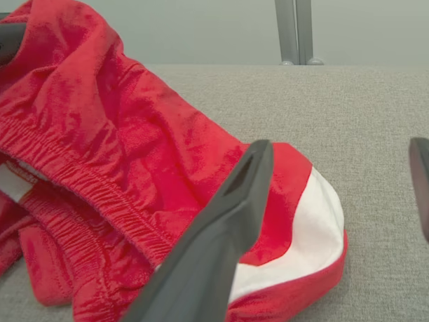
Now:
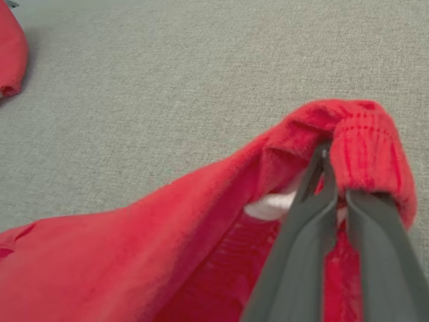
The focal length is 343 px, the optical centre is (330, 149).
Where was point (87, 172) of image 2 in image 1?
hidden
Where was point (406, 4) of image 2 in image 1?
[292, 88]
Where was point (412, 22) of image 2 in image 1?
[295, 97]
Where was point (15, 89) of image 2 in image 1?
out of view
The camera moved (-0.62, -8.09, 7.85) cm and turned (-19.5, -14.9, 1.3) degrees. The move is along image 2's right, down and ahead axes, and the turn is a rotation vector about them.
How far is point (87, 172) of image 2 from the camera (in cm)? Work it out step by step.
In image 1: hidden, so can't triangulate
Depth by eye: about 21.4 cm
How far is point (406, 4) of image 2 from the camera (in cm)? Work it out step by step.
In image 1: (292, 88)
Lens distortion: small
Corrected for the turn = (292, 88) rotated by (19.5, 14.9, -1.3) degrees = (381, -47)
Disparity in y = -47 - 4 = -51 px
Pixels from centre = -47 - 149 = -196 px
Depth = (focal length * move down - pixels from centre * move ahead) / disparity = (343 * (-8.09) - (-196) * 7.85) / (-51) = (-2774.87 - (-1538.6)) / (-51) = -1236.27 / (-51) = 24.2 cm
